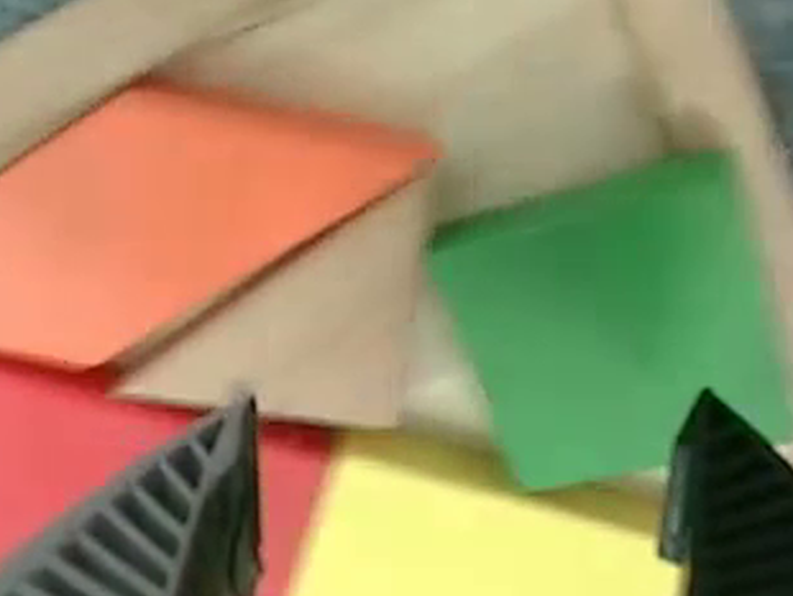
> After a vertical flip of this frame, where would the green square appear: left or right?
[1] left
[2] right
[2] right
> With the camera held level facing north, which way from centre lies the green square, east or west?
[1] east
[2] west
[1] east
